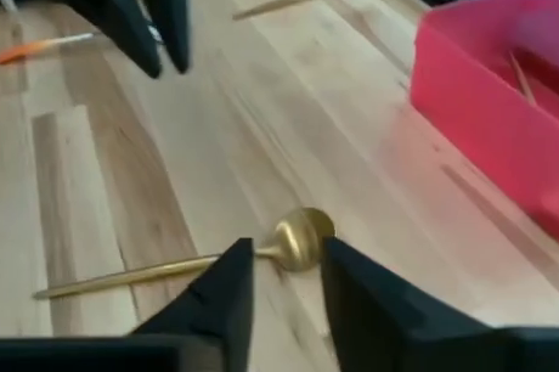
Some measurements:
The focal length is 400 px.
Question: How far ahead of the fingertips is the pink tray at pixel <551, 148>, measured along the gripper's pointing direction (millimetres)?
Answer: 111 millimetres

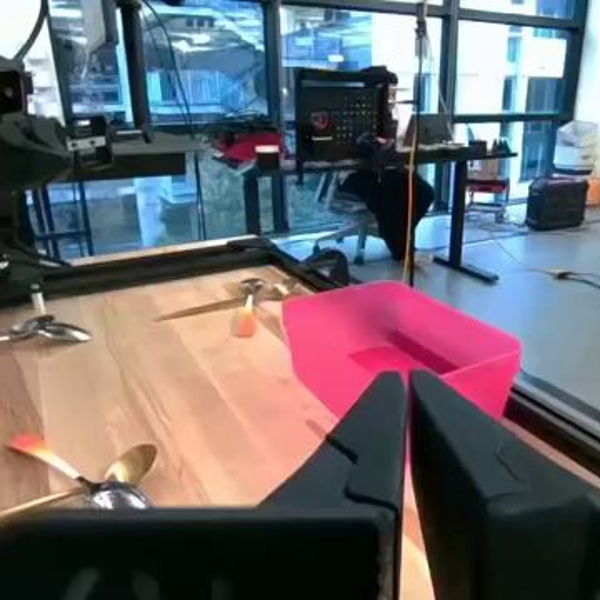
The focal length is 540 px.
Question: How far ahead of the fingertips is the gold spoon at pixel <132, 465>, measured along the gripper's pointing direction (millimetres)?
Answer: 203 millimetres

